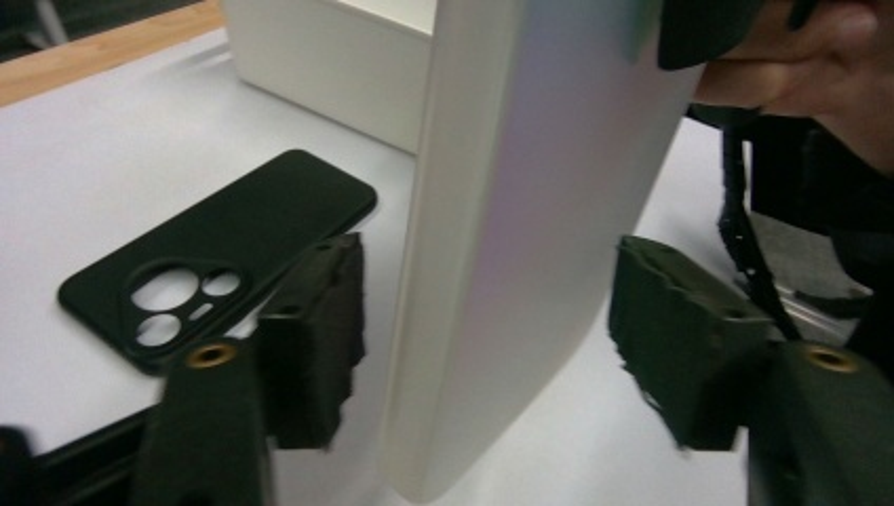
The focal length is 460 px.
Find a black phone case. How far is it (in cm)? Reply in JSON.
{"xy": [296, 203], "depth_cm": 27.9}
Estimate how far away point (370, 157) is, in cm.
33.6
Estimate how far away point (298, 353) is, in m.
0.072
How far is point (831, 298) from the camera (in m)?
0.286
